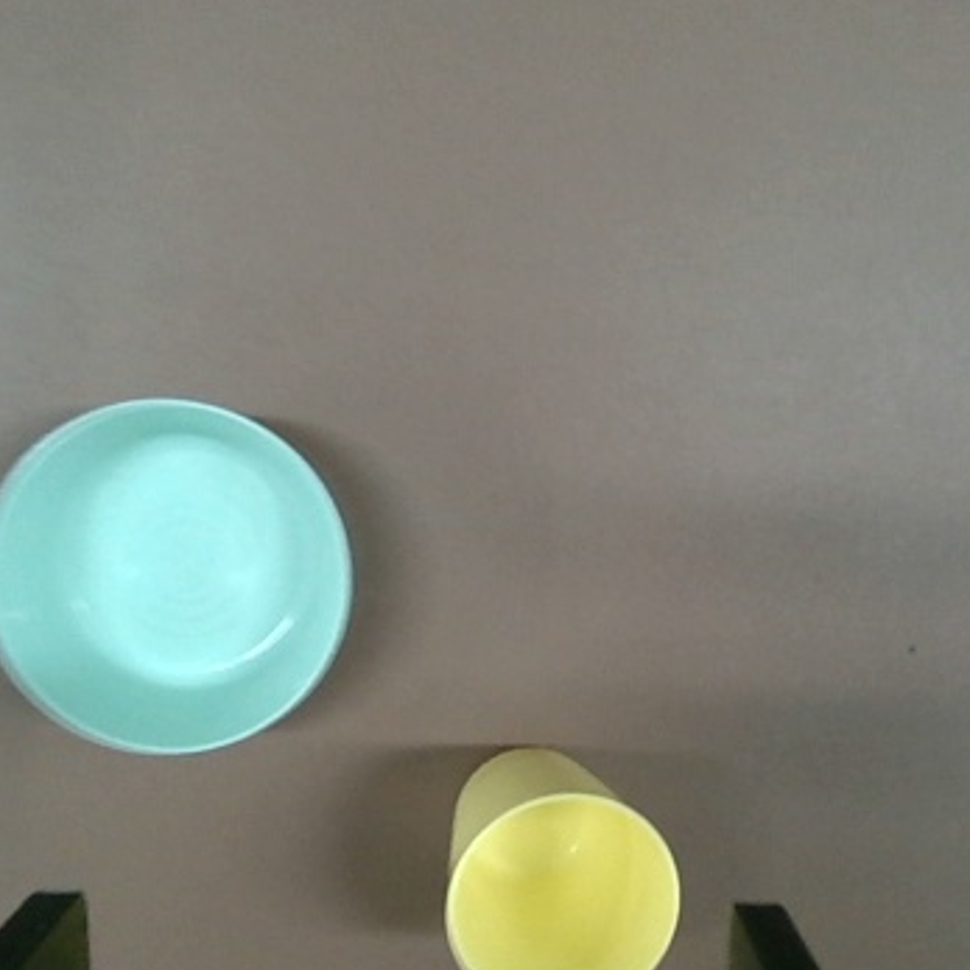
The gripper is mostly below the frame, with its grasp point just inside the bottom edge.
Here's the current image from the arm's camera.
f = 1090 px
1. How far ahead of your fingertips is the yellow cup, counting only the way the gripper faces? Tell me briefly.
Approximately 246 millimetres.
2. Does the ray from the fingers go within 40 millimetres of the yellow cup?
no
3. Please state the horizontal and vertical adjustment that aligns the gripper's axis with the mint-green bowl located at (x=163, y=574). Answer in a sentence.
107 millimetres to the left and 33 millimetres up should do it.
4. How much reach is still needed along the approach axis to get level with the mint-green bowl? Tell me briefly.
240 millimetres along the approach axis.
